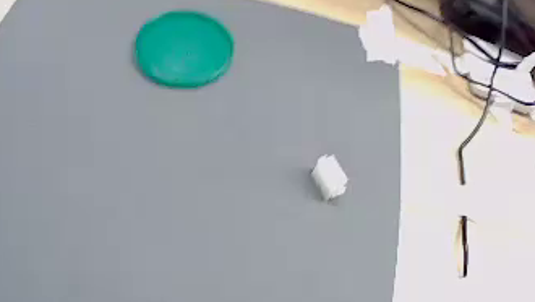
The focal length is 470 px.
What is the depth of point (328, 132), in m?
0.366
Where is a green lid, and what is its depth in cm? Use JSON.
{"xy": [182, 49], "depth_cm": 38.1}
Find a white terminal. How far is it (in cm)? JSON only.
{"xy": [331, 179], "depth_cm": 32.4}
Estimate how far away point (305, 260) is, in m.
0.305
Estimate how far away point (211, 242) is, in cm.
30.0
